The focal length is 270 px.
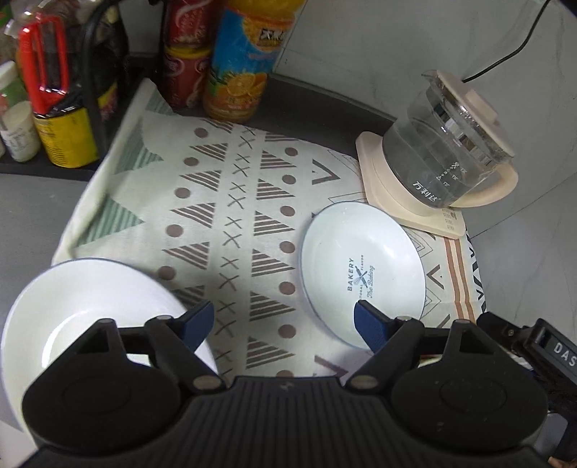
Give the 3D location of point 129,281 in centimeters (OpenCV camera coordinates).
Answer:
(-12.3, 3.4, 18.3)

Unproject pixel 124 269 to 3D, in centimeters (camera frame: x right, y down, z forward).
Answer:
(-12.3, 2.3, 17.7)

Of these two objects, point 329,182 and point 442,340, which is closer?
point 442,340

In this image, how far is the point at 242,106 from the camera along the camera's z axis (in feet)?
0.998

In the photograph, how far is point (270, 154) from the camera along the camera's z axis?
1.073ft

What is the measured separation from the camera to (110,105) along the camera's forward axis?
194 mm

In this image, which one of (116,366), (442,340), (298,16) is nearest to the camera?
(116,366)

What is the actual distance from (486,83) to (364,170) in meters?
0.301

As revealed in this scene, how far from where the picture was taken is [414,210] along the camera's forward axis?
341 mm

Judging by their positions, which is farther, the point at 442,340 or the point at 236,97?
the point at 236,97

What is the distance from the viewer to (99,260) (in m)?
0.170

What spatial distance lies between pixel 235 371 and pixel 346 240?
187 mm

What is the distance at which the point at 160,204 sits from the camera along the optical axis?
254 mm

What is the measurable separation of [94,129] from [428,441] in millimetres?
269

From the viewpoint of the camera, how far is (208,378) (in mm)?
60

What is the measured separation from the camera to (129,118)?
219 millimetres

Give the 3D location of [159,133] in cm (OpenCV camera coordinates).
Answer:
(-15.2, -12.7, 27.9)

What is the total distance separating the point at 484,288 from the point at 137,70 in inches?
46.57

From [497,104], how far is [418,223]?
31.8 centimetres

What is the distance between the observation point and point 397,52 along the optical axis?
11.62 inches

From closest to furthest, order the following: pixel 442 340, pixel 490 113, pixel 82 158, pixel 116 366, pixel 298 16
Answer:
pixel 116 366 < pixel 442 340 < pixel 82 158 < pixel 490 113 < pixel 298 16

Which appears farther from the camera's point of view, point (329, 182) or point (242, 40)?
point (329, 182)

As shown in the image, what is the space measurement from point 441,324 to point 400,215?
166 mm
